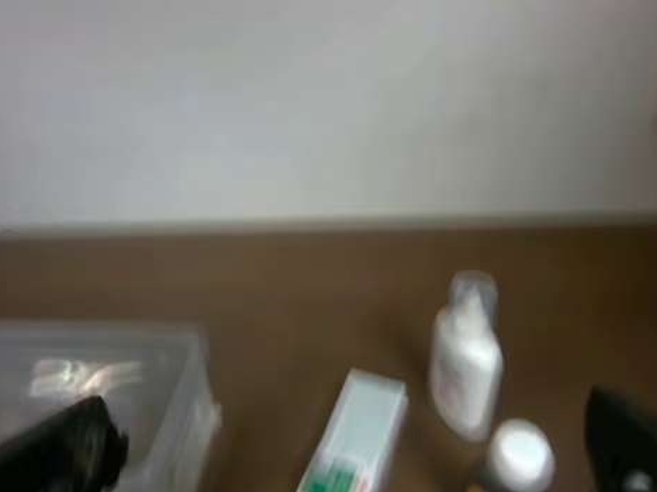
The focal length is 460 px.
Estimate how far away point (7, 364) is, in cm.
42.0
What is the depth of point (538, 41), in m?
0.527
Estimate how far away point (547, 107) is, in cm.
57.1
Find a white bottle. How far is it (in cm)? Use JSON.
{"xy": [466, 357], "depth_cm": 33.9}
